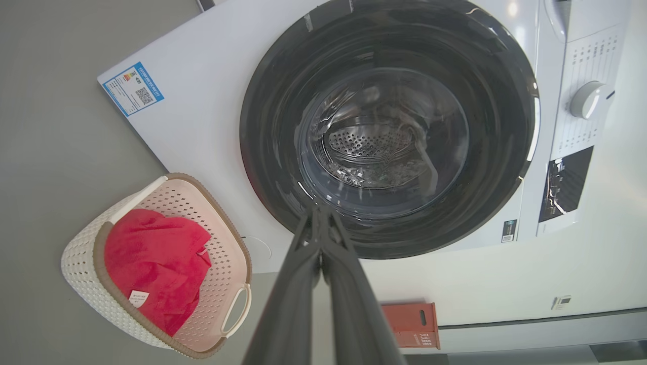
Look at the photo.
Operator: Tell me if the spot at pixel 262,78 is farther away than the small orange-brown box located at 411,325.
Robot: no
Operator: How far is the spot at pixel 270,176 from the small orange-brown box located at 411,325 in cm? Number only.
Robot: 134.3
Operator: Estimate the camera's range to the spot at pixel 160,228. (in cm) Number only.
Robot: 43.2
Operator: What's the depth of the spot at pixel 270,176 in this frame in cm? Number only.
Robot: 46.8
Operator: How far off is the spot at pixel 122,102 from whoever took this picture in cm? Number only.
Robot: 44.5
